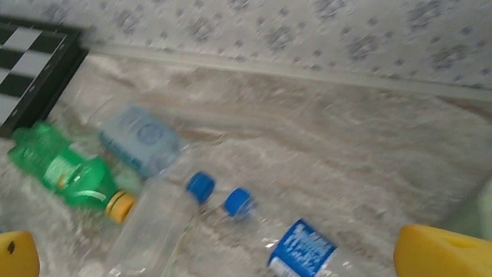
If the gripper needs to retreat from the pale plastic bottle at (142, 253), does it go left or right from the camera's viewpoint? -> right
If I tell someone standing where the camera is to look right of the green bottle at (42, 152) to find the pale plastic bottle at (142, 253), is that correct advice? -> yes
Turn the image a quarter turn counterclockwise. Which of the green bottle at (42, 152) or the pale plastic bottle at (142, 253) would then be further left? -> the green bottle
